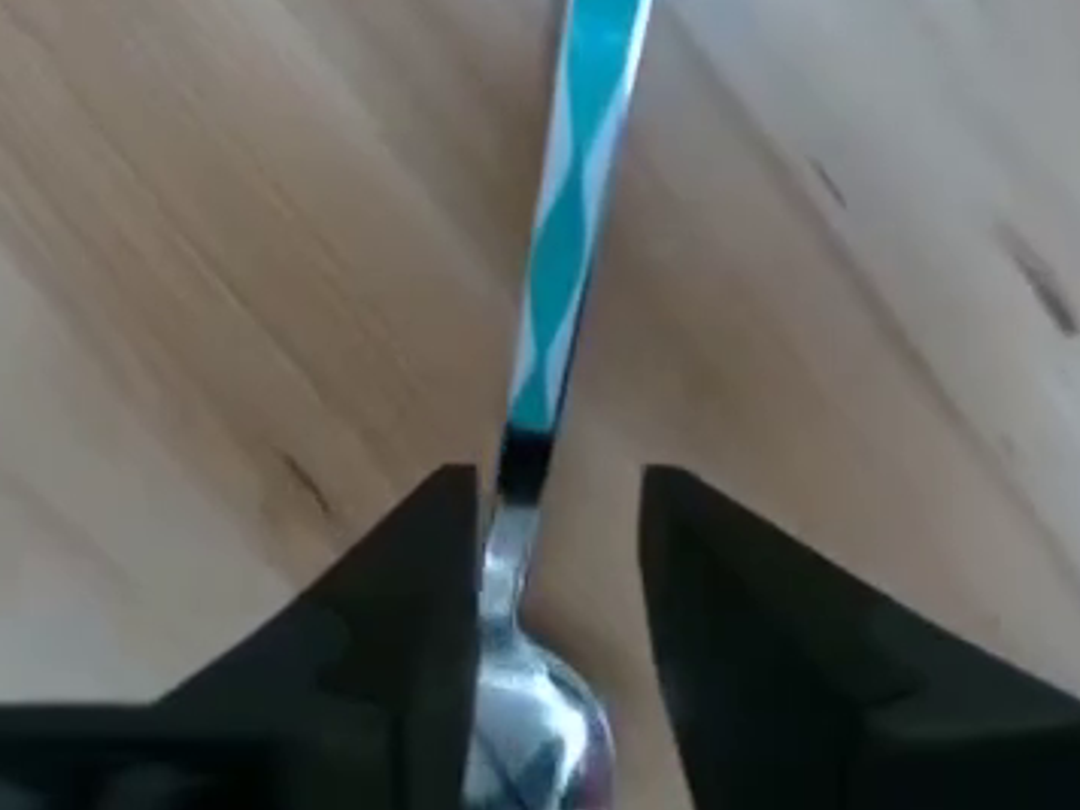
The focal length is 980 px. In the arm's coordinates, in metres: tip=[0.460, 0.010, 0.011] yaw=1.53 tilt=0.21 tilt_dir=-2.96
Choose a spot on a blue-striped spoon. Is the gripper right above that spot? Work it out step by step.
Blue-striped spoon: pixel (580, 153)
Going straight down, the gripper lands at: (561, 485)
Gap right in the picture ≈ 0.001 m
Gap up in the picture ≈ 0.040 m
Picture right, in the arm's axes = (cos(yaw), sin(yaw)) = (cos(1.53), sin(1.53)) = (0.041, 0.999)
Picture up, in the arm's axes = (-sin(yaw), cos(yaw)) = (-0.999, 0.041)
Move = gap right × picture right + gap up × picture up = 0.001 × (0.041, 0.999) + 0.040 × (-0.999, 0.041) = (-0.040, 0.003) m
Target = tip + move = (0.460, 0.010) + (-0.040, 0.003) = (0.420, 0.013) m
Distance to move = √((-0.040)² + 0.003²) = 0.040 m
Lined up (within 0.02 m)? 0.040 ≥ 0.02, so no
